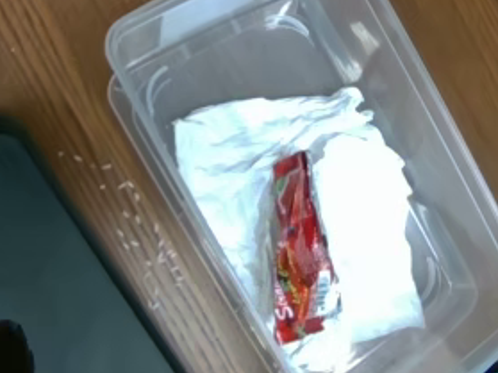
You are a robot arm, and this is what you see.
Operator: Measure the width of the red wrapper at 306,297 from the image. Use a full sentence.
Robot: To fit around the red wrapper at 306,297, the fingers should spread 3.7 cm.
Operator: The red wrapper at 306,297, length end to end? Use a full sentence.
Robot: Lengthwise, the red wrapper at 306,297 comes in at around 13.0 cm.
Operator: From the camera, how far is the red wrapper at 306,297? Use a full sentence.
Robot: The red wrapper at 306,297 lies at roughly 41.2 cm from the camera.
